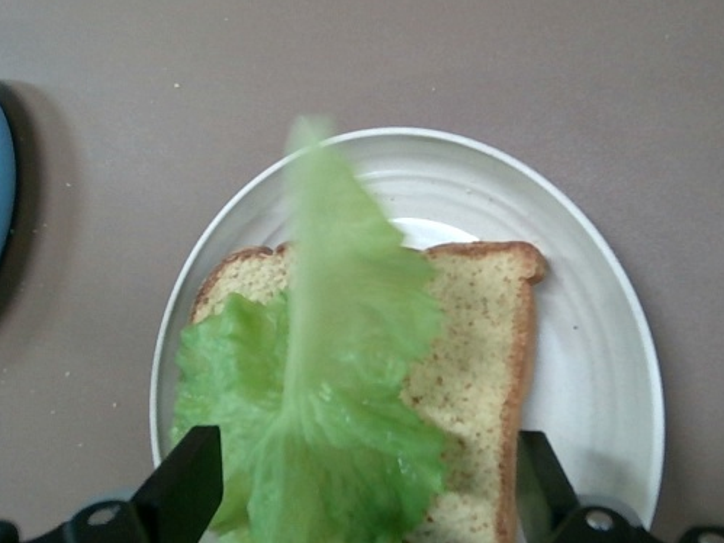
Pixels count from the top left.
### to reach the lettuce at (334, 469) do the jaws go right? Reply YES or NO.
NO

